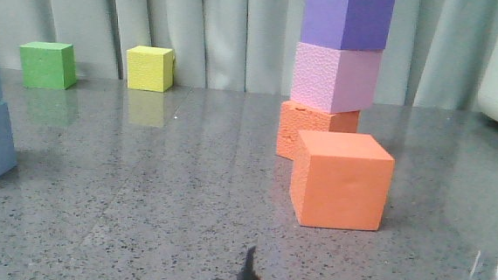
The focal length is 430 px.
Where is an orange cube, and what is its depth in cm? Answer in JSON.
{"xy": [343, 170], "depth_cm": 31.6}
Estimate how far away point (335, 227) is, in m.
0.337
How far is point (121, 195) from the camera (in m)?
0.361
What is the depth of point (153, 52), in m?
0.683
